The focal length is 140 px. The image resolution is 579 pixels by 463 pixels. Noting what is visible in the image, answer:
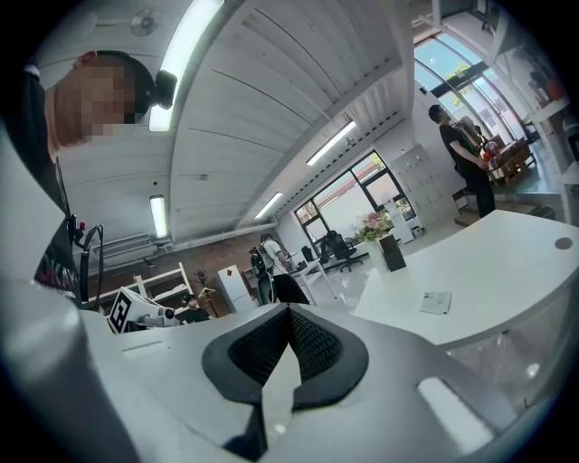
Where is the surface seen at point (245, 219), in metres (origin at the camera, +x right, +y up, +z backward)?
(-1.366, 0.497, -4.058)

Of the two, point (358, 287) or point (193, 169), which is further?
point (358, 287)

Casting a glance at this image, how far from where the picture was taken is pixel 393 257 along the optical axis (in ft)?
1.80

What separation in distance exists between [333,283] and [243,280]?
8.314 feet

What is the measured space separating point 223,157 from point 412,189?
12.113ft

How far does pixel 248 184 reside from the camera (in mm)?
2777

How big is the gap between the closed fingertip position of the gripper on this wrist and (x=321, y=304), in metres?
2.54

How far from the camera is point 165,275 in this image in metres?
2.21

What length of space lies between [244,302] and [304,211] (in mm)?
3549

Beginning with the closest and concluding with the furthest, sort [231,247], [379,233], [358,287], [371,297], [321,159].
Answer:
[371,297], [379,233], [358,287], [321,159], [231,247]

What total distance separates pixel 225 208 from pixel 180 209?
1.10 m

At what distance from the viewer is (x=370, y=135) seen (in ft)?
9.04

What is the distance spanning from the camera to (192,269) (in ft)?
10.12

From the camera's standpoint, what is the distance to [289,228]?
5.15 meters

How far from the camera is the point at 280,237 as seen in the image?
18.038ft

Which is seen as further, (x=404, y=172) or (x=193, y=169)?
(x=404, y=172)

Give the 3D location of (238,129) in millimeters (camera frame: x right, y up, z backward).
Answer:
(-701, 1434, -1514)

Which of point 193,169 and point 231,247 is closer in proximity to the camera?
point 193,169

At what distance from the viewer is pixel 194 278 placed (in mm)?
3035

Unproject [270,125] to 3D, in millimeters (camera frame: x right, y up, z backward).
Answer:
(-294, 1617, -1671)

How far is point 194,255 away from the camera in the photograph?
3.27 m

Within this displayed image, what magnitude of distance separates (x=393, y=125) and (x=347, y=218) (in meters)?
2.88

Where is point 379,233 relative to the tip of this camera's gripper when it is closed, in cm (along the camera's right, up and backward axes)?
(44.1, 6.2, -48.9)

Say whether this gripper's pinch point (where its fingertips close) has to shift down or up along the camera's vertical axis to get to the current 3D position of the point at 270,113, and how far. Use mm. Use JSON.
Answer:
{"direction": "up", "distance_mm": 1711}

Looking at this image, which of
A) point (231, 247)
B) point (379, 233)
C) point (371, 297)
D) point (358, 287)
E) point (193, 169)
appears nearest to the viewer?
point (371, 297)

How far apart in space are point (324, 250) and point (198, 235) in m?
3.78

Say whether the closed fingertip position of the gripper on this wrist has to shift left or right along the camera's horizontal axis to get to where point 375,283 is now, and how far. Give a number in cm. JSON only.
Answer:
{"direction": "right", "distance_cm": 40.2}
